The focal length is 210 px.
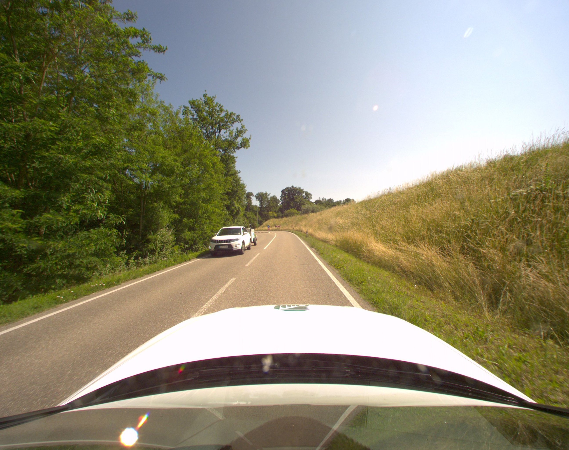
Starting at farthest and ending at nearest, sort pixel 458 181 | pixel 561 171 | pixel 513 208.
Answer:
pixel 458 181 > pixel 561 171 > pixel 513 208

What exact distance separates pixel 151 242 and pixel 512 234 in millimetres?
14982

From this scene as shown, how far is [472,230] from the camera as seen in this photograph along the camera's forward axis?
21.0ft

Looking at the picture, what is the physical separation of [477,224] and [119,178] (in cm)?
1413

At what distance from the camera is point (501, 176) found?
26.5 feet

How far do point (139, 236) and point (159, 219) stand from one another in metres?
1.43

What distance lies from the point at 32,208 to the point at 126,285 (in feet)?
14.3

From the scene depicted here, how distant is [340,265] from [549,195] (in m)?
5.70

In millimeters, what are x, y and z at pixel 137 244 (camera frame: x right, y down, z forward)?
(-8523, 1177, 12002)

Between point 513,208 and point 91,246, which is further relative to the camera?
point 91,246

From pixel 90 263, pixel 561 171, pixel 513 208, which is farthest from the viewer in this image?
pixel 90 263

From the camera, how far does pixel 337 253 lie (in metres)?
9.79

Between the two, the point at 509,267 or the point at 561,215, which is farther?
the point at 561,215

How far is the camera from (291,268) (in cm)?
739

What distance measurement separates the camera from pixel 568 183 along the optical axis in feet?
18.2

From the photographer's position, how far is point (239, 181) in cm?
3426

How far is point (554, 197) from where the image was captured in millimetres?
5151

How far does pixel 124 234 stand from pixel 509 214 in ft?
41.2

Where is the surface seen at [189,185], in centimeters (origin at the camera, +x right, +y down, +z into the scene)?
(-782, -295, 1677)

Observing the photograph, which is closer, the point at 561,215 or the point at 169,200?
the point at 561,215

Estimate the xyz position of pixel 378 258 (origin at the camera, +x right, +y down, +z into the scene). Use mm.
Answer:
(3360, 1275, 7983)

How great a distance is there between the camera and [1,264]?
5.80m

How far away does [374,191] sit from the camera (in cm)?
2312
